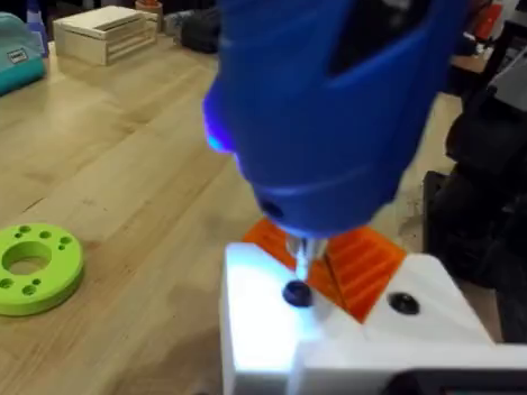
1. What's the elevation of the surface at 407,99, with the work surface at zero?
It's 10.1 in up.
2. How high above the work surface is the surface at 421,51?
Its height is 10.4 in.
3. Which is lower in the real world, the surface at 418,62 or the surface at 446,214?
It's the surface at 446,214.
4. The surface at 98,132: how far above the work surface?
Its height is 0.0 in.
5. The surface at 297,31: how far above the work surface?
Its height is 10.4 in.
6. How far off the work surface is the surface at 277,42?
It's 10.3 in up.
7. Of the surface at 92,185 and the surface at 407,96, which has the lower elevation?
The surface at 92,185 is lower.
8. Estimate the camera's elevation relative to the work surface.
It's 11.1 in up.
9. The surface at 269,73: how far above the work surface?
It's 10.1 in up.
